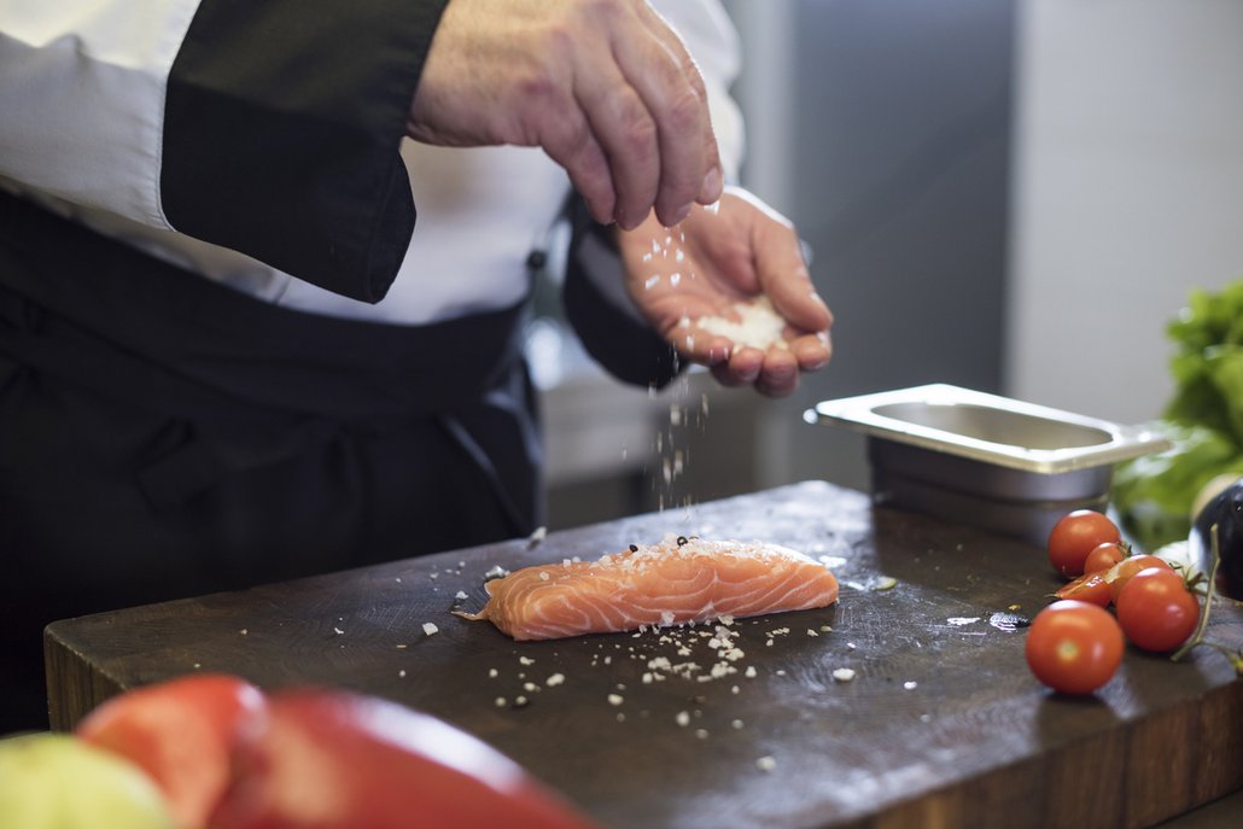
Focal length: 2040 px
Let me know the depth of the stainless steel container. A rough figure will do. 890 millimetres.
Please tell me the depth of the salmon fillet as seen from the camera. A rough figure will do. 803 millimetres.
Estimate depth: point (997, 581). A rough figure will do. 856 millimetres.
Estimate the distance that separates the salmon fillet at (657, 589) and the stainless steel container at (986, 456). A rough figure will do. 177 millimetres.
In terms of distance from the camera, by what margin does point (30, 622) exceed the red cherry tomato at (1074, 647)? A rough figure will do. 142 millimetres.
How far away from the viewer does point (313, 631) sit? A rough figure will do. 795 millimetres.
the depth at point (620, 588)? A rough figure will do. 798 millimetres.
